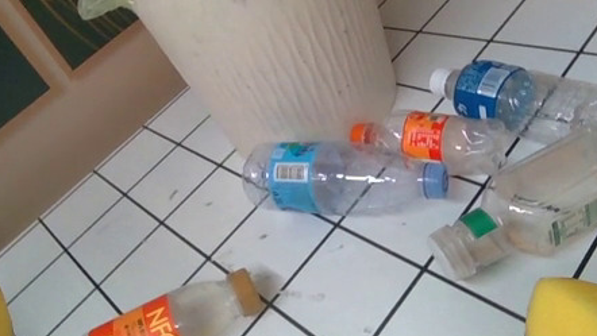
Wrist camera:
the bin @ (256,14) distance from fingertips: 39 centimeters
